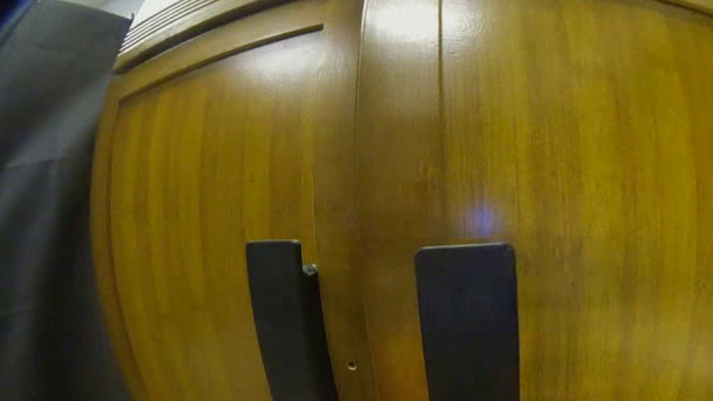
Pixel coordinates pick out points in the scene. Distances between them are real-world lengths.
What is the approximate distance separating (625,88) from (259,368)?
29.0 cm

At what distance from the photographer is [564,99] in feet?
0.500

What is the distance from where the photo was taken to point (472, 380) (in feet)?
0.312

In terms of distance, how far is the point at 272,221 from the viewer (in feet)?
0.722

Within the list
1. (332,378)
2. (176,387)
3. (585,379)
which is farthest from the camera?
(176,387)

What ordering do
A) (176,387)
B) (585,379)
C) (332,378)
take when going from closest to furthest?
(585,379) → (332,378) → (176,387)

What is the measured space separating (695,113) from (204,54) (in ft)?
1.077

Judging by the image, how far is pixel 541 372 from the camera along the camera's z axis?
0.143 metres

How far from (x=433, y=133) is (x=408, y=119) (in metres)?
0.014

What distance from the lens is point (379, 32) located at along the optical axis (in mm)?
173

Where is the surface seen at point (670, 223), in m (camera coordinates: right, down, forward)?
(0.148, 0.007, 0.130)

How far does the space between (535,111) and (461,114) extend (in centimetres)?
3.5

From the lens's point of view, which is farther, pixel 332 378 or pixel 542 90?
pixel 332 378

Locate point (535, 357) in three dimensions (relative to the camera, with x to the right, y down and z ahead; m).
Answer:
(0.082, 0.084, 0.145)

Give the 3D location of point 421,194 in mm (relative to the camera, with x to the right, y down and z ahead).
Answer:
(27, -3, 153)

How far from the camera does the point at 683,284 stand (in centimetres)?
12.4

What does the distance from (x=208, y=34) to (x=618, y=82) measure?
29.1 centimetres

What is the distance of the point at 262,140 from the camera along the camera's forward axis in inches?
8.93

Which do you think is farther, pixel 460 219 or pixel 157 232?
pixel 157 232

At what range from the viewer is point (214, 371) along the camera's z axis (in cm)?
23.8

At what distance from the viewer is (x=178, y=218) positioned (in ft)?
0.817

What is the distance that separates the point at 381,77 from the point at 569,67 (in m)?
0.092

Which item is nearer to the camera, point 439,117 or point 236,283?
point 439,117
